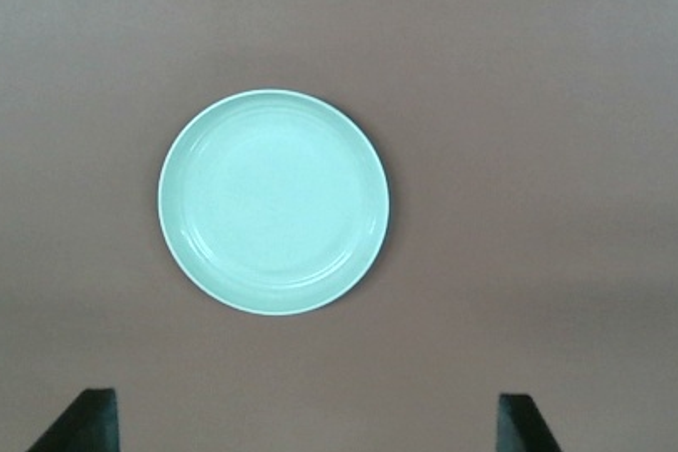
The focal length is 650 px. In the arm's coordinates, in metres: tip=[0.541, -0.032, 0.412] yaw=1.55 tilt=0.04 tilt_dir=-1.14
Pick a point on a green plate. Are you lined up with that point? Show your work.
Green plate: pixel (274, 204)
Going straight down, the gripper lands at: (356, 180)
Error right in the image ~ -0.073 m
Error up in the image ~ -0.023 m
Image right, in the arm's axes = (cos(yaw), sin(yaw)) = (cos(1.55), sin(1.55)) = (0.021, 1.000)
Image up, in the arm's axes = (-sin(yaw), cos(yaw)) = (-1.000, 0.021)
Move = error right * image right + error up * image up = -0.073 * (0.021, 1.000) + (-0.023) * (-1.000, 0.021) = (0.021, -0.073) m
Target = tip + move = (0.541, -0.032) + (0.021, -0.073) = (0.562, -0.105) m
Distance to move = sqrt(0.021**2 + (-0.073)**2) = 0.076 m
Lined up (within 0.02 m)? 0.076 >= 0.02, so no
